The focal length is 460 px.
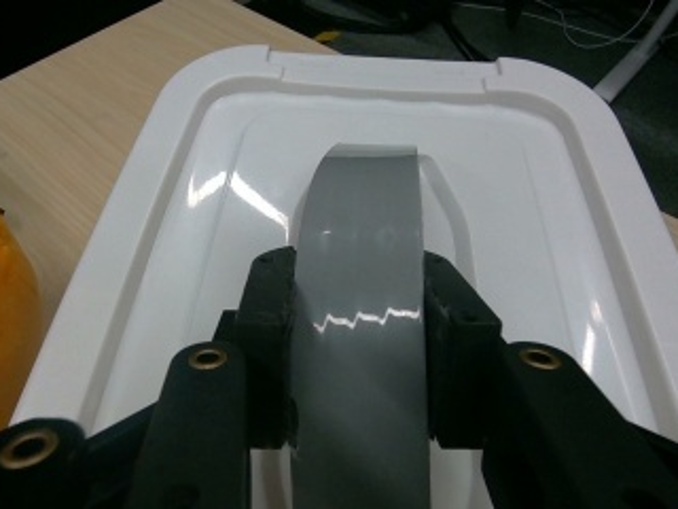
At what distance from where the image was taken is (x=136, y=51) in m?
0.442

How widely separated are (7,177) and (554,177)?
14.89 inches

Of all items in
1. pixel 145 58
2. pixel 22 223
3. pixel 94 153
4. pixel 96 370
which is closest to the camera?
pixel 96 370

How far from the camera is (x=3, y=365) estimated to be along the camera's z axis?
0.631 feet

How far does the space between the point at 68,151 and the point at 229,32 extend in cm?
21.7

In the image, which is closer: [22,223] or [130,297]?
[130,297]

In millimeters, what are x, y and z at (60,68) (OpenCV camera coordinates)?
(-265, -177, 417)

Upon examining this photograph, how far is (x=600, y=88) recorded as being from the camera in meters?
1.537

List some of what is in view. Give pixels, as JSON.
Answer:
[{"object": "lid", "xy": [537, 191]}, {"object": "grey handle strap", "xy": [365, 227]}]

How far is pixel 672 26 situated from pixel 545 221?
2059 mm

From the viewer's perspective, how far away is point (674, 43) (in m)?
1.808

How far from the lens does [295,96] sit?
0.180 metres

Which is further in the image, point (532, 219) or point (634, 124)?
point (634, 124)

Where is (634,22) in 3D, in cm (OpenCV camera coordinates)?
(110.8, -87.4, 180.4)

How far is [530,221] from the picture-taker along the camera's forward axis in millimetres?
142

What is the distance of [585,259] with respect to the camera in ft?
0.429

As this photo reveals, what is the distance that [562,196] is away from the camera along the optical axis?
0.152 metres

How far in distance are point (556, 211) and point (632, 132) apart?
1.620 m
